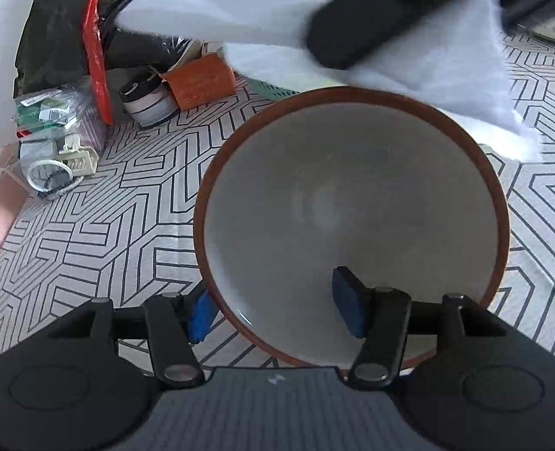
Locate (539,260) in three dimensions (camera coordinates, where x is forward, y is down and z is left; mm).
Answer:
(139, 23, -149)

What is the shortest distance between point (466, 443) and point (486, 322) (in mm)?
46

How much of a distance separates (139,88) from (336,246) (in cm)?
38.0

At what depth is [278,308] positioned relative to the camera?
12.9cm

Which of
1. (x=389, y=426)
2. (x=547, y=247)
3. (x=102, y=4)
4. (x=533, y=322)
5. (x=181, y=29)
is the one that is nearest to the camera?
(x=389, y=426)

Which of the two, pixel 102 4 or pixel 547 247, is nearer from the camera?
pixel 547 247

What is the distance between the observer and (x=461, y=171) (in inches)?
3.66

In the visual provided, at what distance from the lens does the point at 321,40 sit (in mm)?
69

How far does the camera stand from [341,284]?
0.118 metres

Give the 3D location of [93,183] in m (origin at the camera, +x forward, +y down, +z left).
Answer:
(0.356, -0.049, 0.231)

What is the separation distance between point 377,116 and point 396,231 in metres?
0.047

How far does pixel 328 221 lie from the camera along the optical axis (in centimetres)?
12.9

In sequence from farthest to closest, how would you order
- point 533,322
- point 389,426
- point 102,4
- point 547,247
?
point 102,4
point 547,247
point 533,322
point 389,426

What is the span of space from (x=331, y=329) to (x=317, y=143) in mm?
73

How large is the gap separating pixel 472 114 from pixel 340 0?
42mm

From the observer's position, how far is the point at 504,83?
0.187 ft

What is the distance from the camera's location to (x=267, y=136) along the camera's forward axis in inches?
4.14

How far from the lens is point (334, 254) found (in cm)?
13.2

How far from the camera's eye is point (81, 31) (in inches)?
11.90

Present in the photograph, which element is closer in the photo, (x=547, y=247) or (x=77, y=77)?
(x=547, y=247)

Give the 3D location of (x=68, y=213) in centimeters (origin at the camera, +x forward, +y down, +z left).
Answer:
(32.4, -1.0, 24.6)

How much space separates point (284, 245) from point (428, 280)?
59 mm

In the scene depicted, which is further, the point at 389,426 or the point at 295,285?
the point at 295,285
